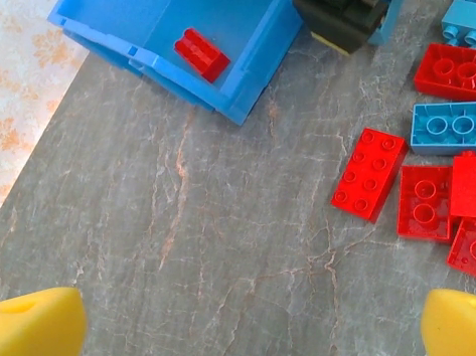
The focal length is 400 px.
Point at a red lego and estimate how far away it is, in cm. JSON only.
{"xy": [366, 181], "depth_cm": 28.3}
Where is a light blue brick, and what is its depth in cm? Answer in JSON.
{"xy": [451, 128], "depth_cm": 27.2}
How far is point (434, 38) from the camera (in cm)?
31.3
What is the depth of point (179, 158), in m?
0.412
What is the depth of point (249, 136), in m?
0.375
